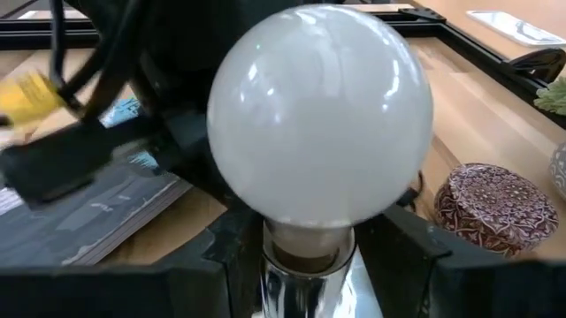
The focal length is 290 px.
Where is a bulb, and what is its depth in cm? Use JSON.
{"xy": [321, 100], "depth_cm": 5.9}
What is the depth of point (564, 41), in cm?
47.7
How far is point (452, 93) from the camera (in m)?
0.346
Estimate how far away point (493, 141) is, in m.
0.279
